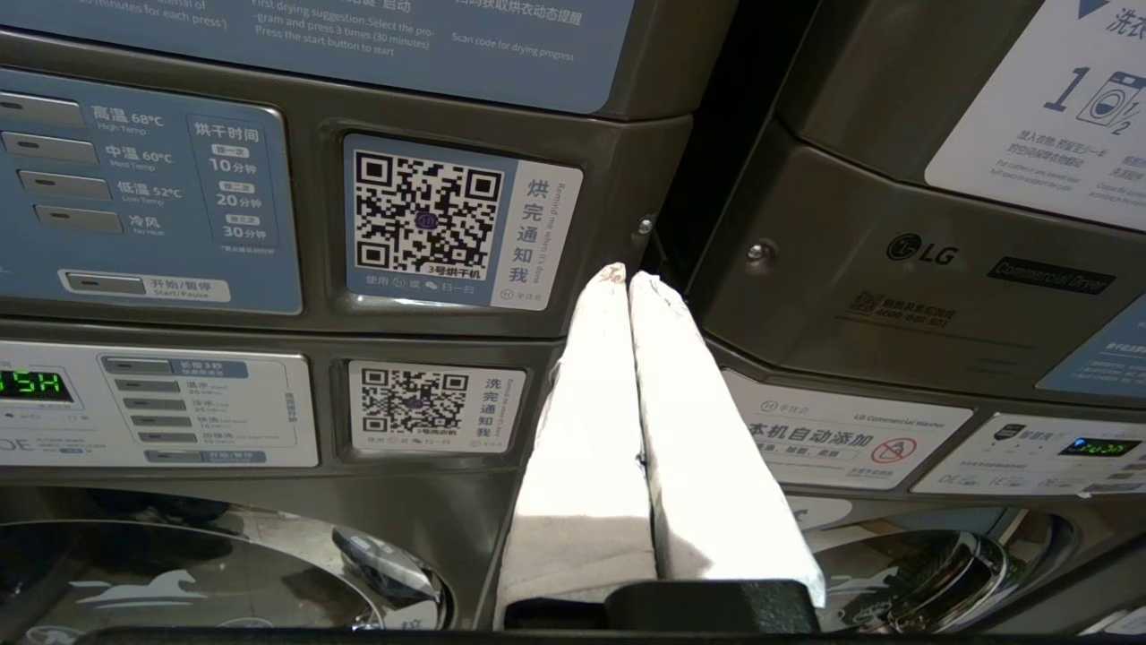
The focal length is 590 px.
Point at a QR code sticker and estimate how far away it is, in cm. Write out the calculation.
Location: (427, 200)
Edges: (354, 208), (495, 225)
Apparent size = √((495 − 354)² + (225 − 208)²) = 142 px
Actual size ≈ 6.1 cm
Distance from the camera = focal length × actual size / apparent size = 590 × 6.1 / 142 = 25.3 cm
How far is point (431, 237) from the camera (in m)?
0.27
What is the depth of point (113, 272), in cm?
25.2
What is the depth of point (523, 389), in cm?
36.0
